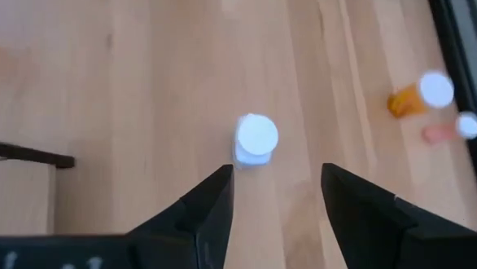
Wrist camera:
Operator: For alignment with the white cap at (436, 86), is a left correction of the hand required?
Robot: Nope.
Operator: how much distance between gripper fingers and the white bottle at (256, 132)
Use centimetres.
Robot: Distance is 14.3 centimetres.
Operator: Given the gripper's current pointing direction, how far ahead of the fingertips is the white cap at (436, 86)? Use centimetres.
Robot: Looks like 21.5 centimetres.
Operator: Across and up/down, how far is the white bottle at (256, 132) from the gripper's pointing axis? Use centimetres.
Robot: You'd move 1.0 centimetres left and 3.3 centimetres down.
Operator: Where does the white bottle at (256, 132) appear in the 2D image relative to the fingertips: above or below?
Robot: In the 2D image, the white bottle at (256, 132) is above the fingertips.
